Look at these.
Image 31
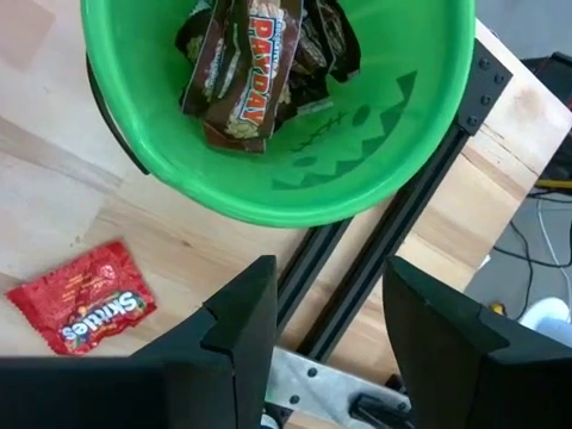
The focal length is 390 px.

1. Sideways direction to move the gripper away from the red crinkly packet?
Right.
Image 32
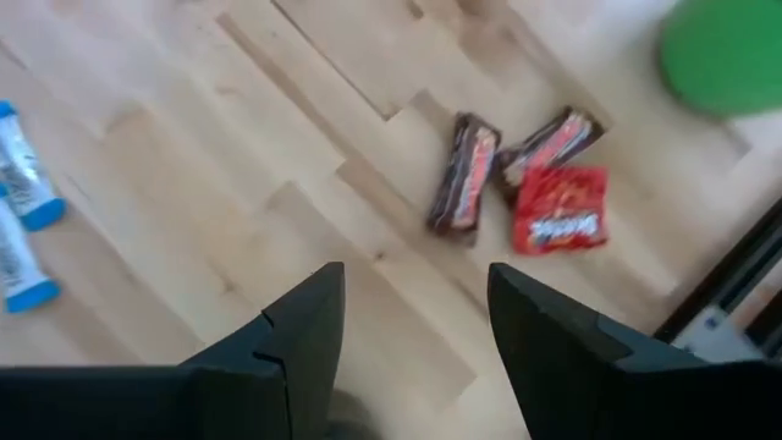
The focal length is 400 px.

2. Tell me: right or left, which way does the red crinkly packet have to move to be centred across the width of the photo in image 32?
Left.
